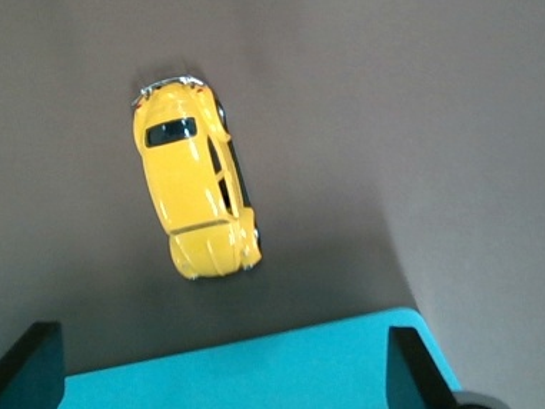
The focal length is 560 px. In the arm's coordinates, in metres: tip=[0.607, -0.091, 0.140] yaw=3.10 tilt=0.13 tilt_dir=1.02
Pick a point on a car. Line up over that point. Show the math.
Car: pixel (195, 198)
Going straight down, the gripper lands at: (260, 187)
Offset right in the picture ≈ -0.030 m
Offset up in the picture ≈ 0.005 m
Picture right, in the arm's axes = (cos(yaw), sin(yaw)) = (cos(3.10), sin(3.10)) = (-0.999, 0.042)
Picture up, in the arm's axes = (-sin(yaw), cos(yaw)) = (-0.042, -0.999)
Move = offset right × picture right + offset up × picture up = -0.030 × (-0.999, 0.042) + 0.005 × (-0.042, -0.999) = (0.030, -0.006) m
Target = tip + move = (0.607, -0.091) + (0.030, -0.006) = (0.637, -0.097) m
Distance to move = √(0.030² + (-0.006)²) = 0.031 m
Lined up to begin with (within 0.02 m)? 0.031 ≥ 0.02, so no
